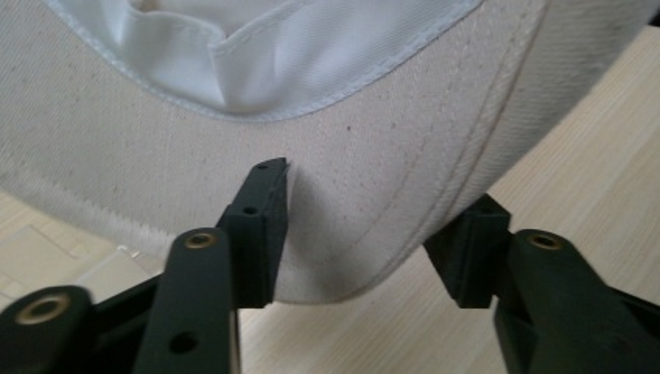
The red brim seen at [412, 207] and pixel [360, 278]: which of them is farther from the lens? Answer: I'd need a view that shows the red brim, and this one doesn't.
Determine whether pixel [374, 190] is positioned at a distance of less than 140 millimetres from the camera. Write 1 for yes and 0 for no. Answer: 1
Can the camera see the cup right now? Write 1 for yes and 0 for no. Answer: 0
